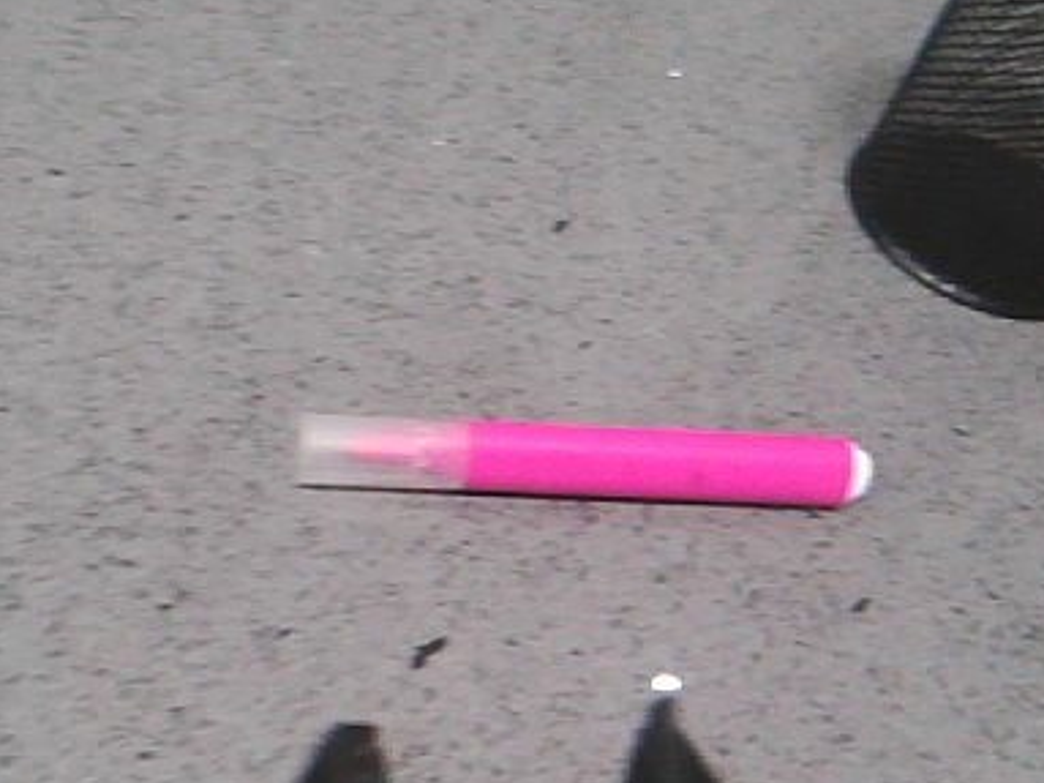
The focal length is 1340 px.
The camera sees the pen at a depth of 0.278 m.
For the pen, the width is 0.015 m.
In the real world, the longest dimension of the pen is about 0.129 m.
